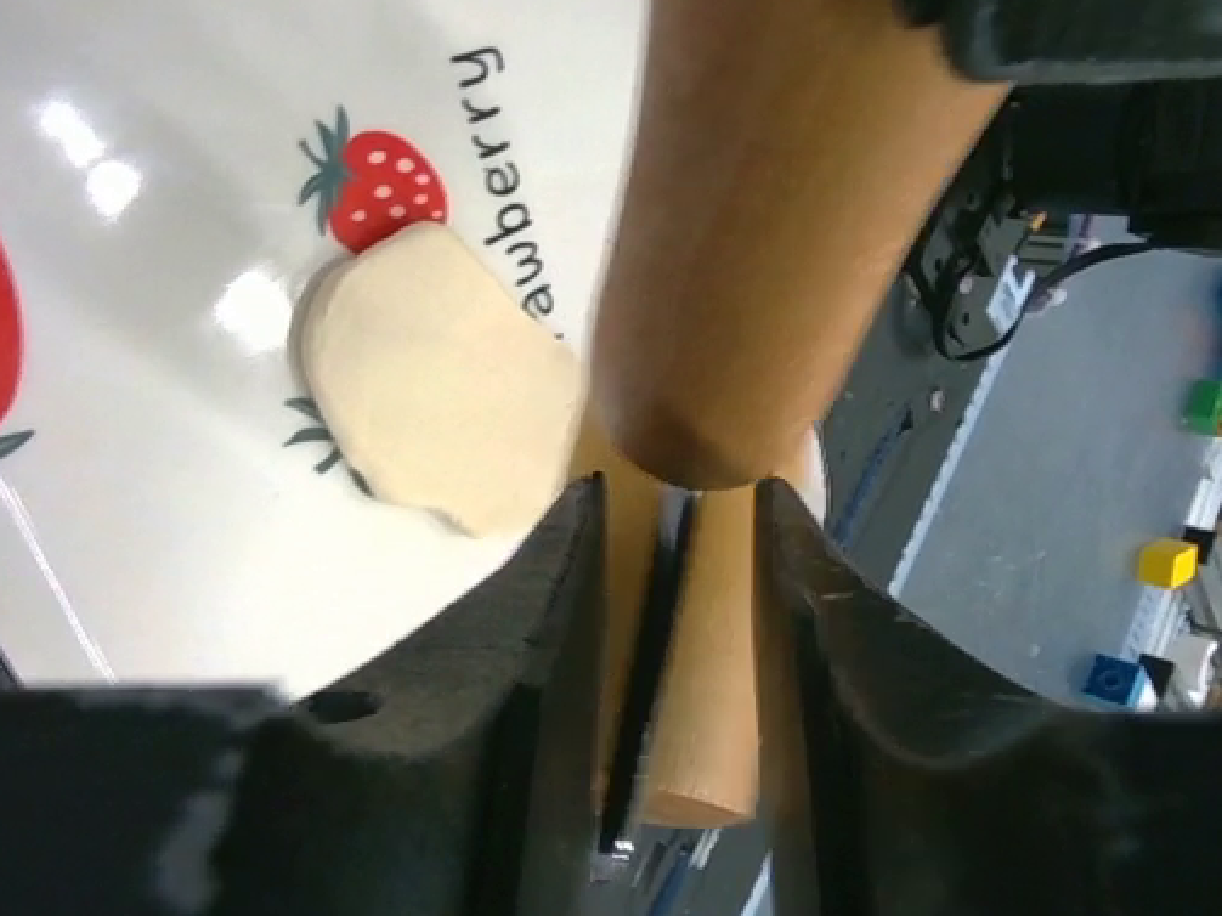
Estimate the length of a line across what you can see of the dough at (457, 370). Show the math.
Physical size ≈ 6.5 cm
Opposite edges: (354, 472), (521, 309)
Apparent size = √((521 − 354)² + (472 − 309)²) = 233 px
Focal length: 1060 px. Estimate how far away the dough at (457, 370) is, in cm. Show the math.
Distance = focal length × physical size ÷ apparent size = 1060 × 6.5 ÷ 233 = 29.6 cm
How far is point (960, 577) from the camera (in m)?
0.546
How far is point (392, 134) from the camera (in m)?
0.268
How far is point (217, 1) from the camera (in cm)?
23.1
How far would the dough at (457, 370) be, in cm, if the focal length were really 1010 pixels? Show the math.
Distance = focal length × physical size ÷ apparent size = 1010 × 6.5 ÷ 233 = 28.2 cm
